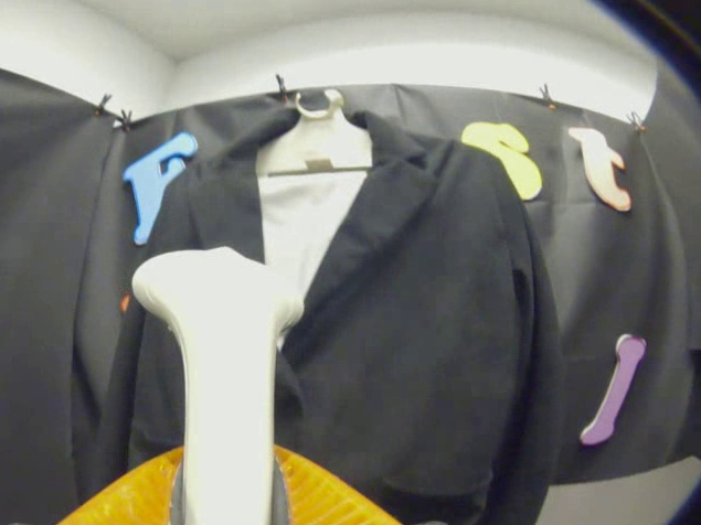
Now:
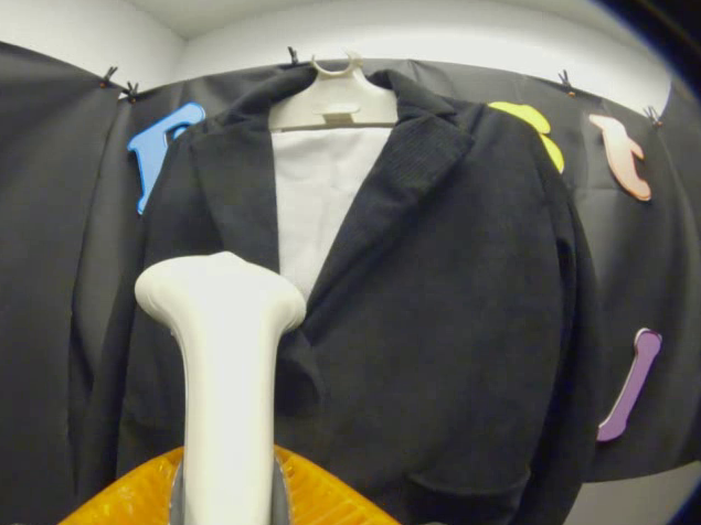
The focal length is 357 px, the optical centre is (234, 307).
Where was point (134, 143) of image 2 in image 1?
[129, 173]
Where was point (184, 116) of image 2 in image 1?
[177, 146]
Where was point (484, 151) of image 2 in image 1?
[448, 192]
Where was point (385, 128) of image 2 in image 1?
[361, 173]
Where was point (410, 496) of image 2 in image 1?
[383, 499]
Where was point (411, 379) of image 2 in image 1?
[380, 398]
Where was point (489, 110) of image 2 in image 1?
[458, 147]
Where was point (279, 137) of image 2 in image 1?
[266, 182]
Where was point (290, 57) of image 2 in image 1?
[278, 85]
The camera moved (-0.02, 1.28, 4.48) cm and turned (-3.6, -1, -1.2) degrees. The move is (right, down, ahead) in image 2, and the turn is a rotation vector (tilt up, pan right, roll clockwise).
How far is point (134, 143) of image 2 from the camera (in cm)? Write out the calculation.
Match in image 1: (129, 173)
Lens distortion: too large to triangulate
Depth ≈ 96.4 cm
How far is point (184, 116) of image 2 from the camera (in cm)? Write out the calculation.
Match in image 1: (177, 146)
Lens distortion: too large to triangulate
Depth ≈ 90.3 cm
